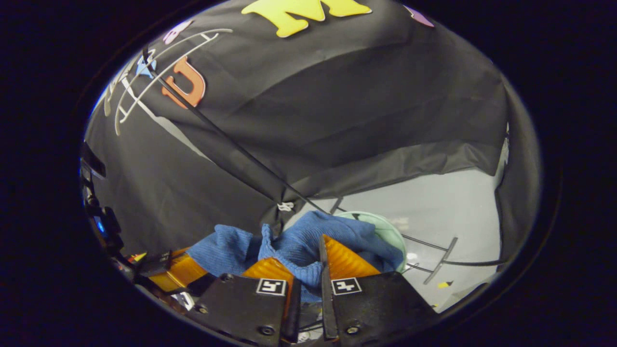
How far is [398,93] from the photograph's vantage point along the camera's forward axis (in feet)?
1.365

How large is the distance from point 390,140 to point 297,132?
42.0 cm

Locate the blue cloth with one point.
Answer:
(299, 243)

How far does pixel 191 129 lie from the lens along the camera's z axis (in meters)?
0.619

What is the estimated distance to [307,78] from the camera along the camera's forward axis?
0.409 meters

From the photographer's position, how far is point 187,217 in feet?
2.427

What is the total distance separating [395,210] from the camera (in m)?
0.745

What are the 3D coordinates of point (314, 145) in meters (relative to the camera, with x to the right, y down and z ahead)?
(0.018, -0.159, 0.681)

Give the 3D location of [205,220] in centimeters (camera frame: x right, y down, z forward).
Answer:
(-69.2, 32.3, 81.7)

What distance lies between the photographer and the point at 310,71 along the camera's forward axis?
38.4 cm

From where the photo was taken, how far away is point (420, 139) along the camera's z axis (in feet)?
1.928

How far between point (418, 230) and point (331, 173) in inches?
23.31

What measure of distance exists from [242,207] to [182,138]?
0.640m

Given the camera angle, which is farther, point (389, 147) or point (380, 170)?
point (380, 170)

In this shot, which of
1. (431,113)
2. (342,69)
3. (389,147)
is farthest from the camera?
(389,147)

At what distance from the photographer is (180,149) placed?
63.8 centimetres

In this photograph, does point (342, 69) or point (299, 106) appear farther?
point (299, 106)

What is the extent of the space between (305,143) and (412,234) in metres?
0.739
